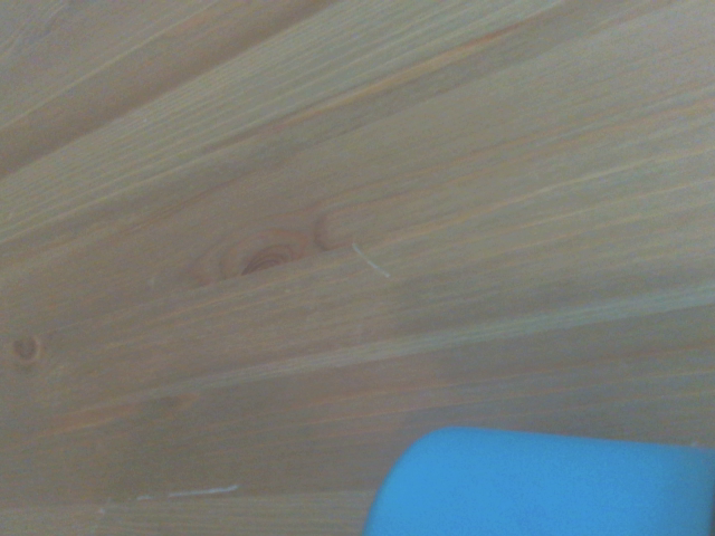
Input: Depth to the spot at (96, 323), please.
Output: That's 0.347 metres.
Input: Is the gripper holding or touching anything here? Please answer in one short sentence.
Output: No held object can be seen in this view.
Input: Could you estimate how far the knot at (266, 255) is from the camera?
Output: It's roughly 0.289 metres from the lens.
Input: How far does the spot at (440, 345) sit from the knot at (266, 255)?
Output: About 0.092 metres apart.
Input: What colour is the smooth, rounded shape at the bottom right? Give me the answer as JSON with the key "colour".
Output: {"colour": "blue"}
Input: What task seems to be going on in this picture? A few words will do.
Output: No clear task visible
